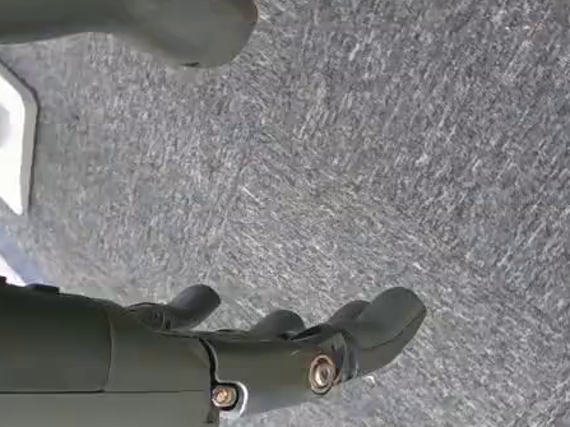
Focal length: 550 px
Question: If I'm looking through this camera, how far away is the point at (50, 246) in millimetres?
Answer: Somewhere near 1301 mm.

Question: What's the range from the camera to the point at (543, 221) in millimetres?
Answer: About 605 mm.

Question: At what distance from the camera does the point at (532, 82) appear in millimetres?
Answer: About 574 mm from the camera.

